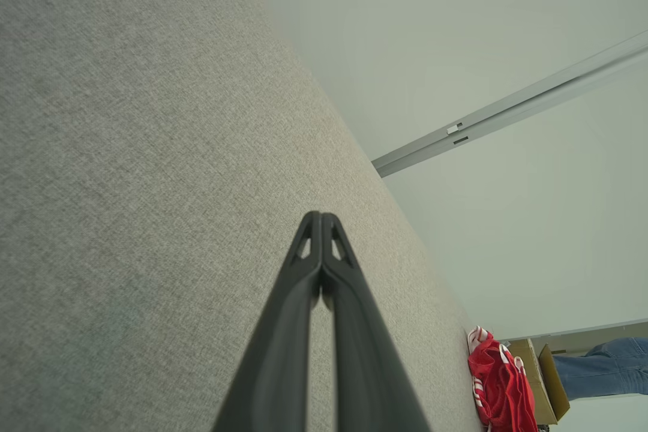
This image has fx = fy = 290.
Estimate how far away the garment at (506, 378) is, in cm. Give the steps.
True size ≈ 8.0 cm
Opposite edges: (473, 384), (526, 376)
Size in the image = √((526 - 473)² + (384 - 376)²) = 54 px
Distance = focal length × true size / size in the image = 290 × 8.0 / 54 = 43.0 cm
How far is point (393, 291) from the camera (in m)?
0.316
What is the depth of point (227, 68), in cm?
21.8
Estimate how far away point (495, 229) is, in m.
0.784
